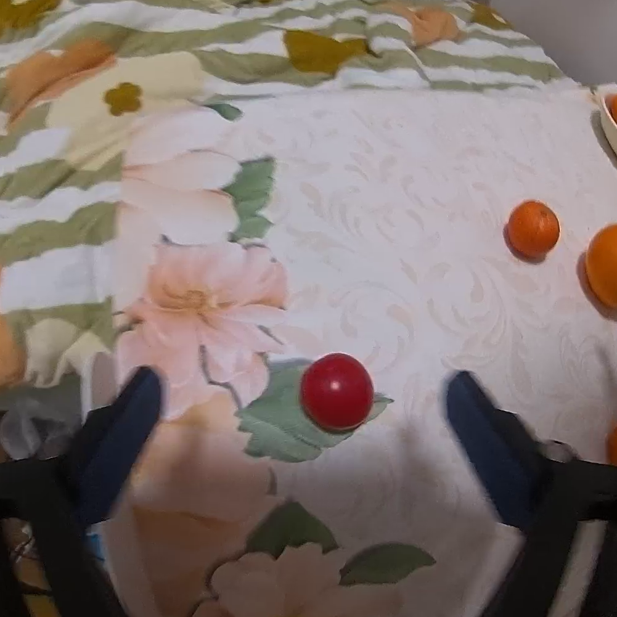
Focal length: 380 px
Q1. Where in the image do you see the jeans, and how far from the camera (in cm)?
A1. Not in the image

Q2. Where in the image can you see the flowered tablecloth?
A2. (210, 286)

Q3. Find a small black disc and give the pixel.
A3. Not in the image

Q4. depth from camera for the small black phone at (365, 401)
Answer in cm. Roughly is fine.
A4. Not in the image

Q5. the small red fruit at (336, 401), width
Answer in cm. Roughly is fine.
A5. 3

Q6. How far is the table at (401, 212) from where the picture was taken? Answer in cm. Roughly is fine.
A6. 23

